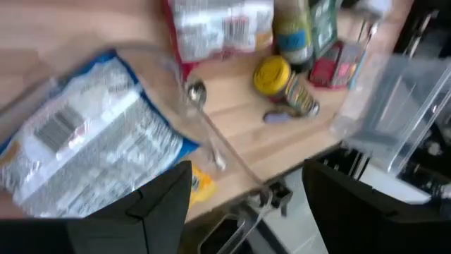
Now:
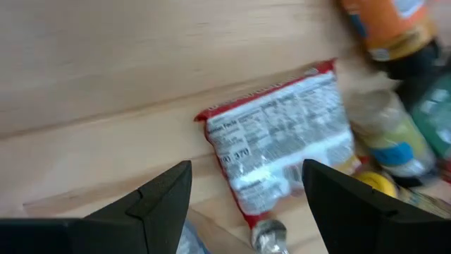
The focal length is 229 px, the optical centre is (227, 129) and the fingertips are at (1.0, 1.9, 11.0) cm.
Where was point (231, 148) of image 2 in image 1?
out of view
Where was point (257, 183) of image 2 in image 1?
[199, 26]
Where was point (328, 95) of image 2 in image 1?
out of view
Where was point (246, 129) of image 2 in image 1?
out of view
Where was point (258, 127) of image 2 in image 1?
out of view
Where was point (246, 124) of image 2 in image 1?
out of view
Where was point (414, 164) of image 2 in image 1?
[305, 51]
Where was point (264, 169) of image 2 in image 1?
[207, 14]
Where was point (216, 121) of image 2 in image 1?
out of view
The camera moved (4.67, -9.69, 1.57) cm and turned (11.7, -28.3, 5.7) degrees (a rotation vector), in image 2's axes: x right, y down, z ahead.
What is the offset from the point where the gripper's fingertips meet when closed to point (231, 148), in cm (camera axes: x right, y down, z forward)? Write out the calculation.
Match in image 1: out of view, so can't triangulate
Estimated depth ≈ 18.5 cm
Right of the camera = (x - centre x) * depth / focal length = (231 - 227) * 18.5 / 229 = 0.3 cm
Down from the camera = (y - centre y) * depth / focal length = (148 - 129) * 18.5 / 229 = 1.5 cm
From the fingertips = (right, down, depth) - fingertips = (0.3, 1.5, 18.5) - (1.0, 1.9, 11.0) = (-0.7, -0.4, 7.5) cm
If I closed now, would that point be between the fingertips? no
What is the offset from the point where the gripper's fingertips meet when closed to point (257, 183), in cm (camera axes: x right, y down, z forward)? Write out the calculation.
Match in image 1: (199, 26)
Lens distortion: small
With the camera's turn undone = (199, 26) rotated by (-11.7, 28.3, -5.7) degrees = (306, 72)
Disparity in y = 72 - 183 = -111 px
Pixels from centre = 72 - 129 = -57 px
Depth = (focal length * move down - pixels from centre * move ahead) / disparity = (229 * (-9.69) - (-57) * 1.57) / (-111) = (-2219.01 - (-89.49)) / (-111) = -2129.52 / (-111) = 19.2 cm
Right of the camera = (x - centre x) * depth / focal length = (257 - 227) * 19.2 / 229 = 2.5 cm
Down from the camera = (y - centre y) * depth / focal length = (183 - 129) * 19.2 / 229 = 4.5 cm
From the fingertips = (right, down, depth) - fingertips = (2.5, 4.5, 19.2) - (1.0, 1.9, 11.0) = (1.5, 2.6, 8.2) cm
If I closed now, would that point be between the fingertips? no
